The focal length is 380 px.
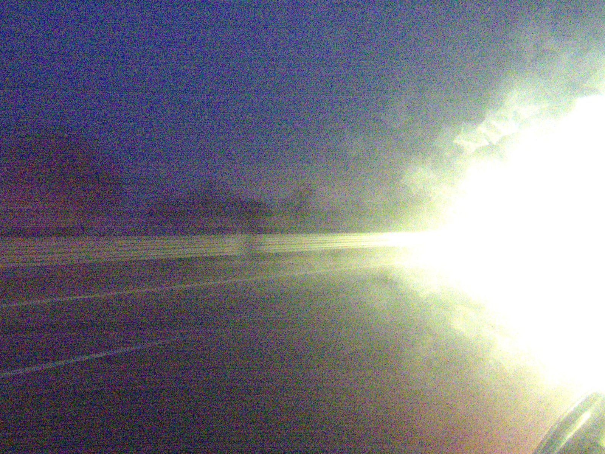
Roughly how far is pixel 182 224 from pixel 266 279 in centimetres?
795

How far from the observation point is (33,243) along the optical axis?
31.1ft

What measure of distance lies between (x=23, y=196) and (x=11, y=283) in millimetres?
4352

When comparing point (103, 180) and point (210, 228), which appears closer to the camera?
point (210, 228)

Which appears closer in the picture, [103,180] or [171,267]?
[171,267]

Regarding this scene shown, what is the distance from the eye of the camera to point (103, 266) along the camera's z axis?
37.2ft

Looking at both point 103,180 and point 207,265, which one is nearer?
point 207,265

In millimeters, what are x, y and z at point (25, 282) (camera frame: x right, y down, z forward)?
(-7041, 1349, 9122)

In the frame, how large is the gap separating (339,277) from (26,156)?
5631 cm

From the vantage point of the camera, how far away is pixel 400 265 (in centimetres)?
1401

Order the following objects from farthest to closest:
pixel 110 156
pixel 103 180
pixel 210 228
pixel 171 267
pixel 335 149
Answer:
pixel 103 180 > pixel 110 156 > pixel 210 228 > pixel 171 267 > pixel 335 149

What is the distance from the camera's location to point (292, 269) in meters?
12.4

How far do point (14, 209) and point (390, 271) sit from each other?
12308mm

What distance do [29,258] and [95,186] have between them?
56.1m

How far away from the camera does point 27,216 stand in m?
12.0

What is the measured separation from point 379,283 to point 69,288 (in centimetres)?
840

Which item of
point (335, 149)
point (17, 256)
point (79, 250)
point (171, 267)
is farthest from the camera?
point (171, 267)

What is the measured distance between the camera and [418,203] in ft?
96.9

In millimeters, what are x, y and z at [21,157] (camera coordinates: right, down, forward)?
(-33678, -7992, 42902)

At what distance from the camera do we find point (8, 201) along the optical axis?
11277 mm

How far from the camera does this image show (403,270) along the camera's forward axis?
489 inches

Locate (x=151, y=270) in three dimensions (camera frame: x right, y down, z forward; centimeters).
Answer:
(-468, 131, 1140)

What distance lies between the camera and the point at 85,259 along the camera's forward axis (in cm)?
1034
